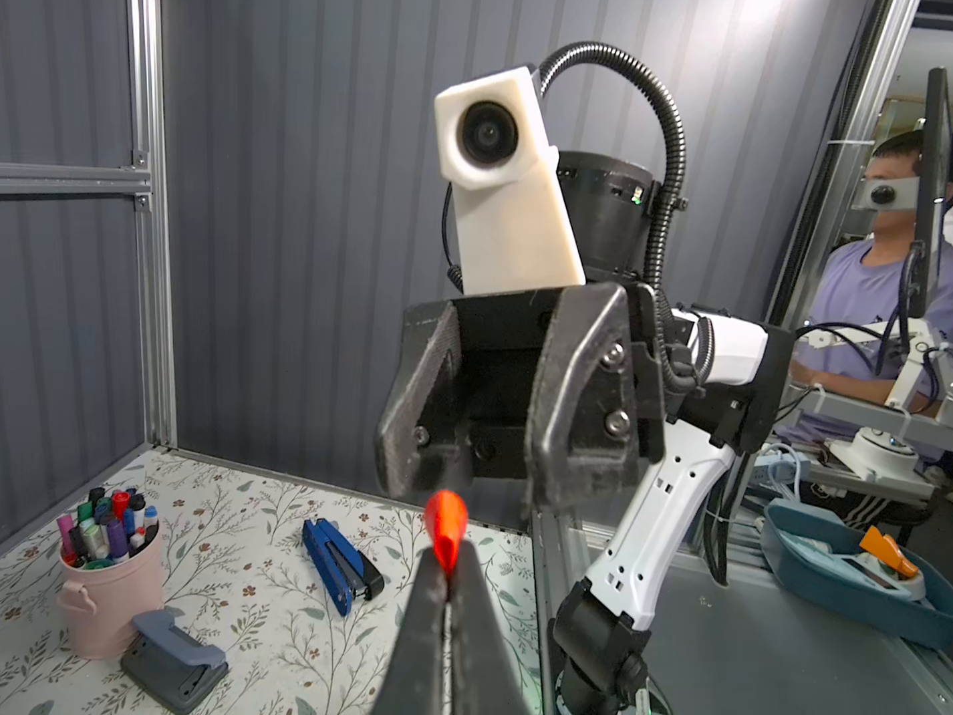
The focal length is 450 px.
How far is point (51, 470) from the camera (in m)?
0.68
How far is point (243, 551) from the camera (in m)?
0.65
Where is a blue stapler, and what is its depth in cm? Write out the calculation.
Pixel: (351, 577)
Endpoints: (312, 520), (360, 595)
Apparent size = √((360 - 312)² + (595 - 520)²) = 89 px
True size ≈ 12.9 cm
Depth = focal length × true size / apparent size = 450 × 12.9 / 89 = 65.2 cm
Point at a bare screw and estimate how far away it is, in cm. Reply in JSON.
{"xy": [618, 421], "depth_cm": 13.7}
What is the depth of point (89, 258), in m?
0.69
